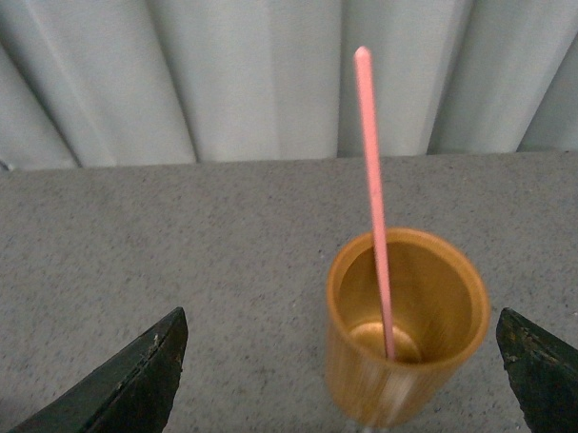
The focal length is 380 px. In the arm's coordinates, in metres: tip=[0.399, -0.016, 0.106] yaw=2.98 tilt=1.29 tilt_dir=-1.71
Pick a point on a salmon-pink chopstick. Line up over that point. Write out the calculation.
Salmon-pink chopstick: pixel (363, 62)
Going straight down, the gripper lands: below the picture
Gap right in the picture ≈ 0.020 m
Gap up in the picture ≈ 0.126 m
Picture right, in the arm's axes = (cos(yaw), sin(yaw)) = (cos(2.98), sin(2.98)) = (-0.987, 0.161)
Picture up, in the arm's axes = (-sin(yaw), cos(yaw)) = (-0.161, -0.987)
Move = gap right × picture right + gap up × picture up = 0.020 × (-0.987, 0.161) + 0.126 × (-0.161, -0.987) = (-0.040, -0.121) m
Target = tip + move = (0.399, -0.016) + (-0.040, -0.121) = (0.359, -0.137) m
Distance to move = √((-0.040)² + (-0.121)²) = 0.127 m
Lined up to begin with (within 0.02 m)? 0.127 ≥ 0.02, so no
